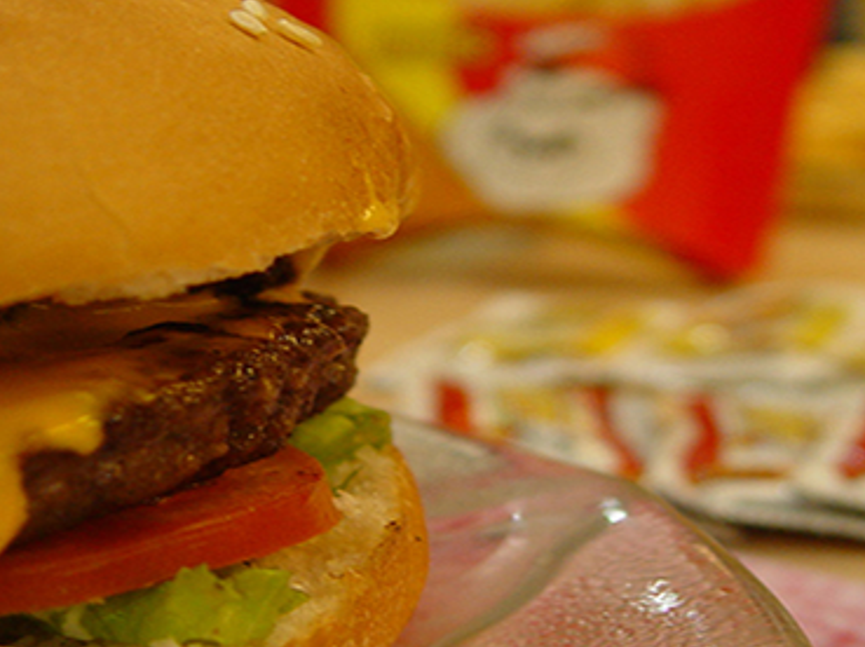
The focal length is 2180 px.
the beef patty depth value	0.239 meters.
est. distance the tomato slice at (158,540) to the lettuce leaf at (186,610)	0.008 meters.
